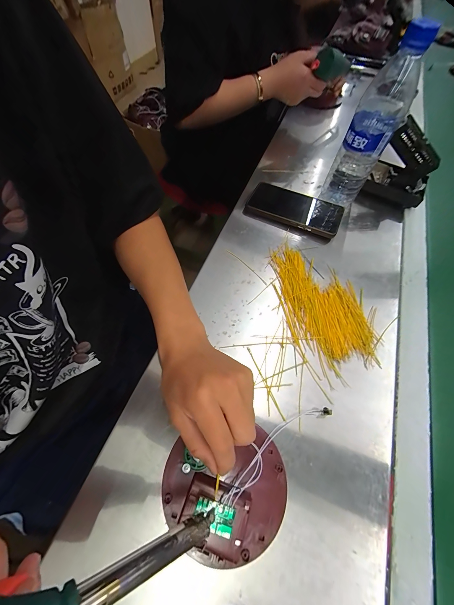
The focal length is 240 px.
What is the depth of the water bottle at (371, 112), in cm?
35.0
